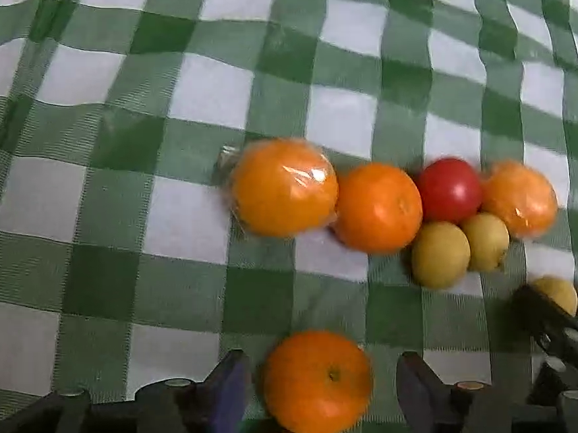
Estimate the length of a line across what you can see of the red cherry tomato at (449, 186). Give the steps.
Actual size: about 2.9 cm
Endpoints: (443, 158), (457, 222)
Size in the image = sqrt((457 - 443)^2 + (222 - 158)^2) = 66 px
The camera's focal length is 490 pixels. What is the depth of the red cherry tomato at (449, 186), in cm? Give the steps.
Depth = focal length * actual size / size in the image = 490 * 2.9 / 66 = 21.5 cm
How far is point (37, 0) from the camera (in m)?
0.181
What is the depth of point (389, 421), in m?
0.187
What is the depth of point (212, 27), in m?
0.209
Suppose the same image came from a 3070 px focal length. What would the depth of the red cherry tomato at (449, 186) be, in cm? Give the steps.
Depth = focal length * actual size / size in the image = 3070 * 2.9 / 66 = 134.9 cm
